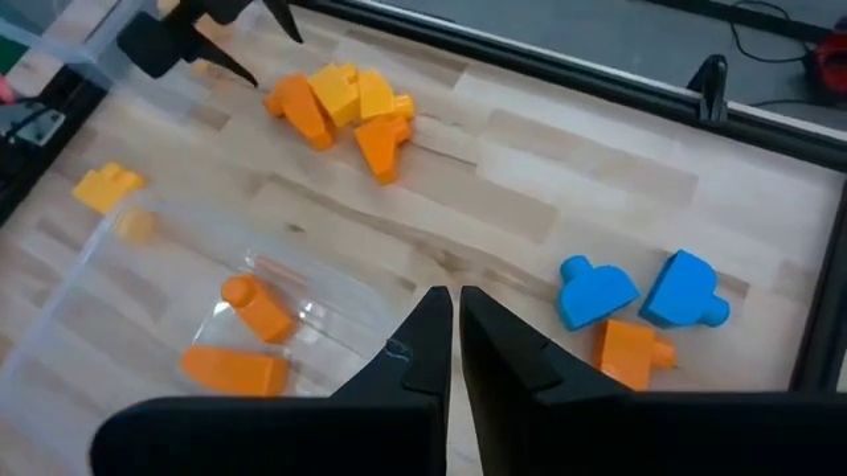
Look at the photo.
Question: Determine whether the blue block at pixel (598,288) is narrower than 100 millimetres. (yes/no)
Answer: yes

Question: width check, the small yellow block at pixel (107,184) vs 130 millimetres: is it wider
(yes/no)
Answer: no

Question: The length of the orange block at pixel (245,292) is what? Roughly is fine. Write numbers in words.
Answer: seventy-eight millimetres

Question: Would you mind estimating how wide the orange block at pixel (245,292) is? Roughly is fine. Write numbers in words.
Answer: thirty-six millimetres

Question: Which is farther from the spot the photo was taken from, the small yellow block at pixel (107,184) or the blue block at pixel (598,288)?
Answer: the small yellow block

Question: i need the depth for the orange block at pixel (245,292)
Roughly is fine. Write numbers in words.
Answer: four hundred seven millimetres

